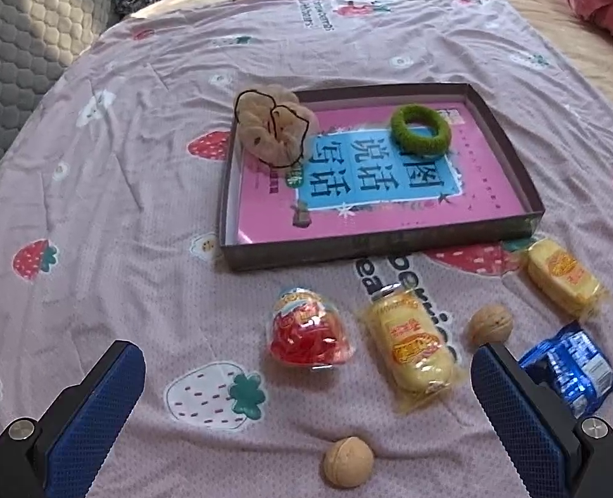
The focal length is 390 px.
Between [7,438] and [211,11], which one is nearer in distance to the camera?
[7,438]

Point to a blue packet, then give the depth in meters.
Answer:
[571, 367], 0.228 meters

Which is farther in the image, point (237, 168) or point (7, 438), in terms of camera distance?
point (237, 168)

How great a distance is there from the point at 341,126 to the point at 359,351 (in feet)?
0.913

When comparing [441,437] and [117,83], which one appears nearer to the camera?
[441,437]

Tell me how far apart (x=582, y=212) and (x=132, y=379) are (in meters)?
0.425

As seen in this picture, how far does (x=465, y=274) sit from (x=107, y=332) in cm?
31.8

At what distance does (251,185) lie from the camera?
1.334 feet

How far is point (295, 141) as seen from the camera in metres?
0.405

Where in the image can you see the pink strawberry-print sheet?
(115, 190)

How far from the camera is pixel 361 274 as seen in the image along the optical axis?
13.36 inches

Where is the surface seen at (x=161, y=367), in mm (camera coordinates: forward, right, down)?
(287, -115, 95)

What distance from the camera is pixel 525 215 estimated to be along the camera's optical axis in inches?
12.45

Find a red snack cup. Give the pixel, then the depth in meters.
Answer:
[311,332], 0.253 meters

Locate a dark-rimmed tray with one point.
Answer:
[368, 245]

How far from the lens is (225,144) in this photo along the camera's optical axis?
46.3cm

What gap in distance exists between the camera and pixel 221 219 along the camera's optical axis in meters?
0.350

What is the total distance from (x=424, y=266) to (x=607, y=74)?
609 millimetres

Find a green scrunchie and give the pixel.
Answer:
(420,127)

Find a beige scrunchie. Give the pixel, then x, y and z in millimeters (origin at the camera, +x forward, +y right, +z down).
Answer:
(271, 125), at (413, -38, -135)

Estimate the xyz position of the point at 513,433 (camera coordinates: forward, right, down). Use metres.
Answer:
(0.082, 0.052, 0.047)

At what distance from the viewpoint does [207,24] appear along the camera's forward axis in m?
0.691

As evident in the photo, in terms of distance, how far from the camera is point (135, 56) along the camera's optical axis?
0.632 metres
